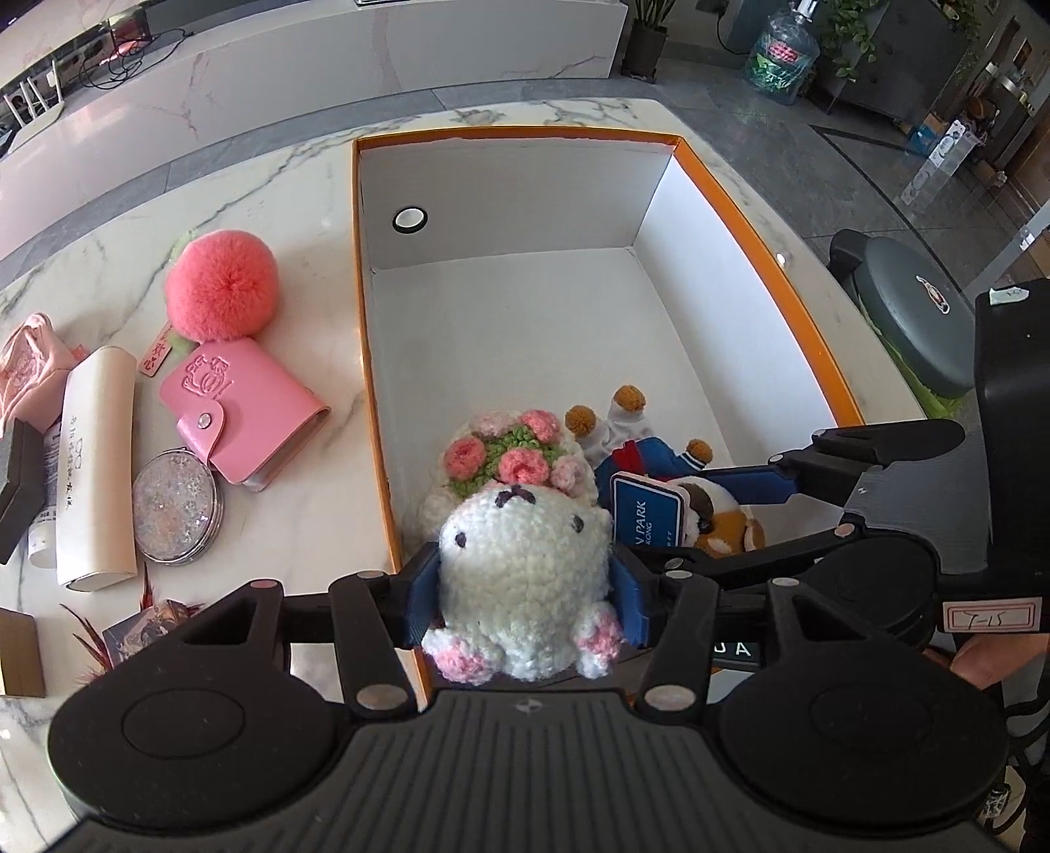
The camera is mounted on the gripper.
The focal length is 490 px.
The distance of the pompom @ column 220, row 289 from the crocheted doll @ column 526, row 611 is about 26.5 cm.
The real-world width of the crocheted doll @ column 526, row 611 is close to 4.4 cm.
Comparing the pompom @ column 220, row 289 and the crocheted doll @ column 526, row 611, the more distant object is the pompom.
